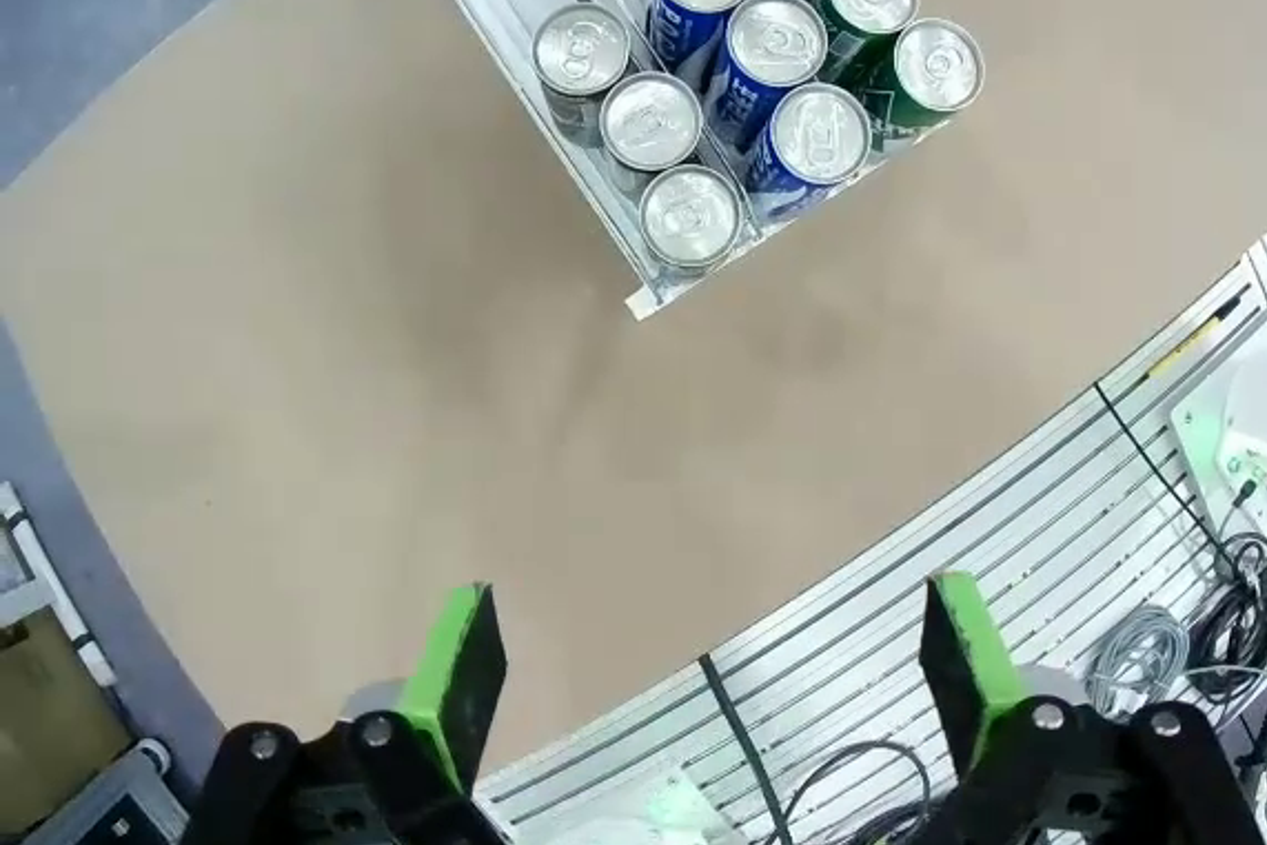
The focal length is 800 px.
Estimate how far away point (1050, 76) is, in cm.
54.6
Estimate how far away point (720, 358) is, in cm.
52.4
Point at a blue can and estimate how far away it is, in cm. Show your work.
Location: (815, 138)
Edges: (770, 119), (836, 184)
Size in the image = √((836 − 770)² + (184 − 119)²) = 93 px
Actual size ≈ 4.6 cm
Depth = focal length × actual size ÷ size in the image = 800 × 4.6 ÷ 93 = 39.6 cm
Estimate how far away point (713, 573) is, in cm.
52.7
